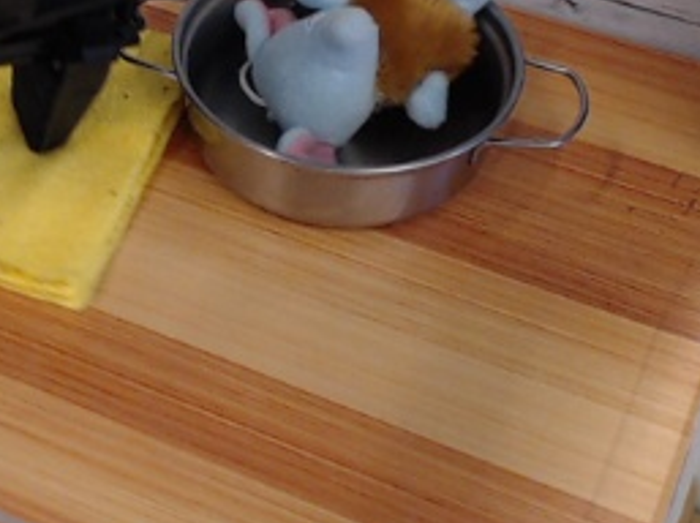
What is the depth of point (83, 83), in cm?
46.5
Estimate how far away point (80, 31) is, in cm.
45.6
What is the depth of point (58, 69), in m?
0.464
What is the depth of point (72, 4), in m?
0.443
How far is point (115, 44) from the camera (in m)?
0.459
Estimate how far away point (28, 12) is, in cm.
43.6
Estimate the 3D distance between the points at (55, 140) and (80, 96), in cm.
2.1
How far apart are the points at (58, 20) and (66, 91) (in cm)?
2.0
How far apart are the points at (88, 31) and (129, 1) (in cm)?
1.5
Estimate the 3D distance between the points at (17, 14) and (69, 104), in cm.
4.4
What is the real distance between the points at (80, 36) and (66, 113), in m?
0.028
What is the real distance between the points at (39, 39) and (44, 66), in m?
0.022
